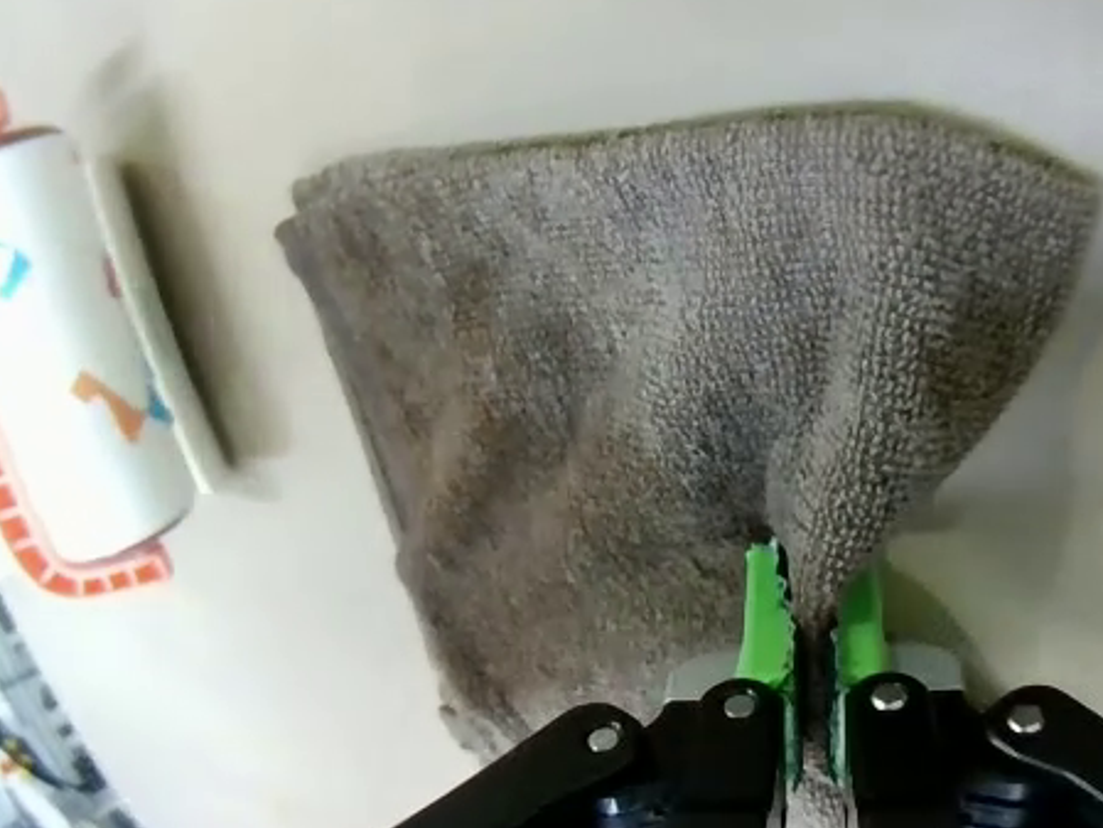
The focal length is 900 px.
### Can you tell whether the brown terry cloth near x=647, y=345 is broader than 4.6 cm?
yes

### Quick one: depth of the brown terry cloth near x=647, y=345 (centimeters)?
14.6 cm

